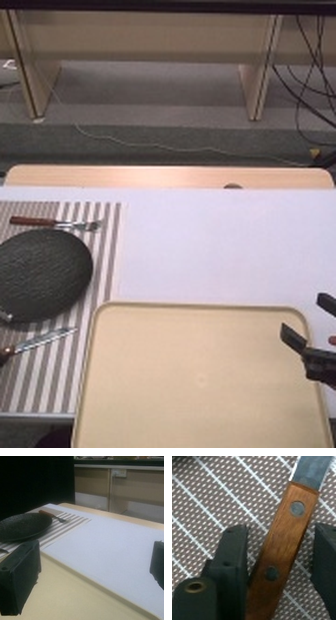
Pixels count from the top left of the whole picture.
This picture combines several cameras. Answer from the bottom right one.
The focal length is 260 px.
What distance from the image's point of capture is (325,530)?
9.1 cm

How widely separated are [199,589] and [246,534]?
1.21 inches

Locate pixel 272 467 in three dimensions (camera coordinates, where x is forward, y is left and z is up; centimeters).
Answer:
(11.2, -0.8, 3.1)

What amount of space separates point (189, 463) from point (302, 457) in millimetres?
51

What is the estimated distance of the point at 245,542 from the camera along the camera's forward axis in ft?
0.29

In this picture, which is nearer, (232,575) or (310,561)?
(232,575)

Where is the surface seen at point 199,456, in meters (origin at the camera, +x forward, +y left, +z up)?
(0.114, 0.024, 0.037)

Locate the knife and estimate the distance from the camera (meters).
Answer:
(288,532), 0.095 meters

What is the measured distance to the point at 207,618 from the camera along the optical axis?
0.06 m

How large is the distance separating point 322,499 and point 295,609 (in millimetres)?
53

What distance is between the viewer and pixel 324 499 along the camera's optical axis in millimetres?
111

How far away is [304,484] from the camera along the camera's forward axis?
0.11 meters

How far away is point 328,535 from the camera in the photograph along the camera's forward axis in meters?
0.09

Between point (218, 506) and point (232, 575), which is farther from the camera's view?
point (218, 506)

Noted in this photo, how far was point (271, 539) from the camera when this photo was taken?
9.5 cm

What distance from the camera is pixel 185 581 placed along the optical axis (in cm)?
7.1

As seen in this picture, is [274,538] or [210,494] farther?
[210,494]
